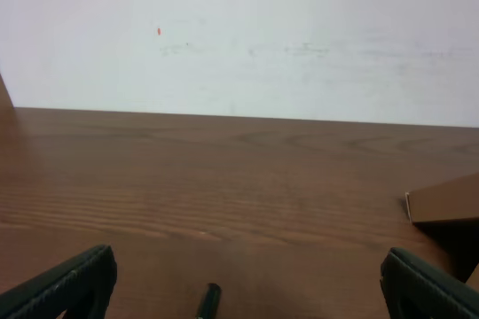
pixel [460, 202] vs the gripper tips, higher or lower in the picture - higher
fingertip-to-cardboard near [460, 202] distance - 0.279 m
